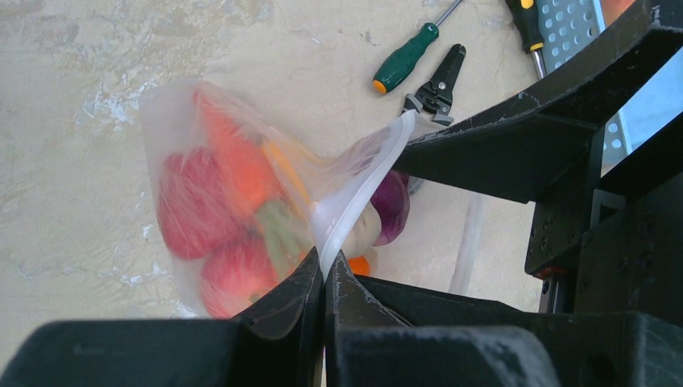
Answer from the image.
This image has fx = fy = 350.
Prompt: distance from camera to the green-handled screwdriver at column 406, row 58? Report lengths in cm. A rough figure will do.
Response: 34 cm

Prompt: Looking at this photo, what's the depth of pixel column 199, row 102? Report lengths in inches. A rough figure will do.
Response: 13 in

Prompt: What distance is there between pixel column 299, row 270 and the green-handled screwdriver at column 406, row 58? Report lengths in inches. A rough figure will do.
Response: 11 in

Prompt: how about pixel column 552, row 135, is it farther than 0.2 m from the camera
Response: nope

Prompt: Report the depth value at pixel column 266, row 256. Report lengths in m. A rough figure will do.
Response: 0.25 m

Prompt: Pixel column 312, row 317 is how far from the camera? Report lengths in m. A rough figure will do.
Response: 0.08 m

